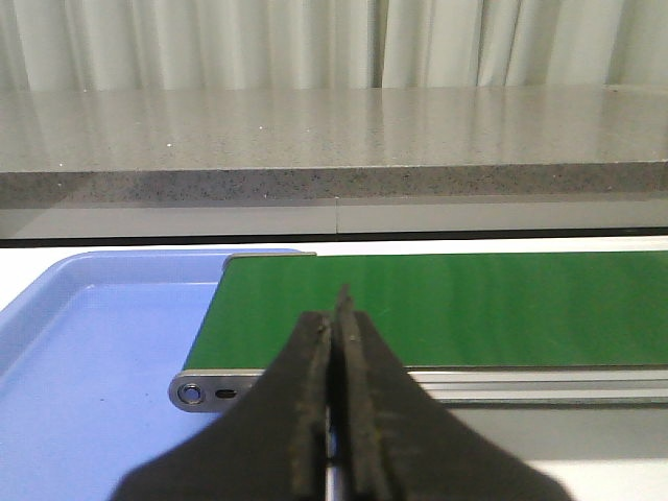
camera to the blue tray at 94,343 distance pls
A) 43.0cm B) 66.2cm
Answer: A)
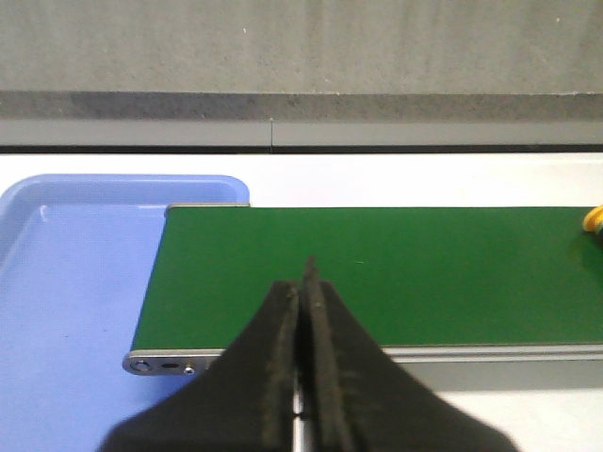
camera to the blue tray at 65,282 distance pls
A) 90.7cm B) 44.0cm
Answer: B)
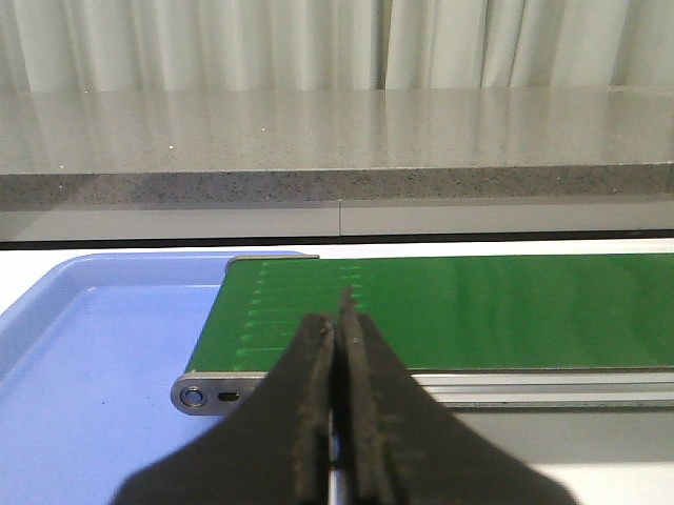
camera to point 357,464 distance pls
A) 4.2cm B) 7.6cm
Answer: B)
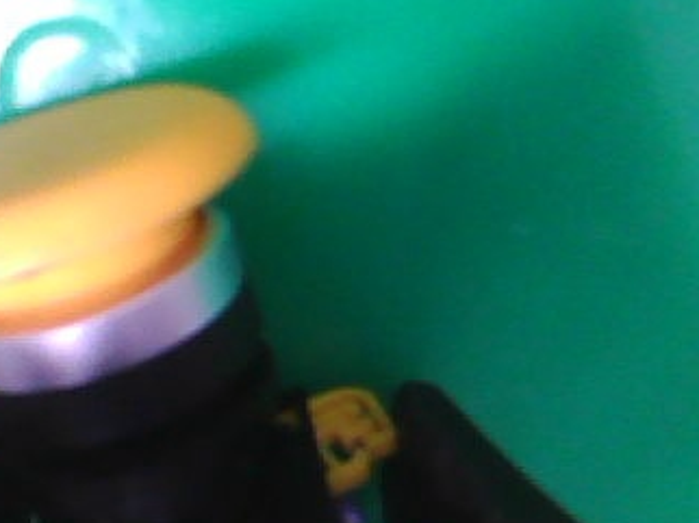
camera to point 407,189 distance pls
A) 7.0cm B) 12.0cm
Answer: B)
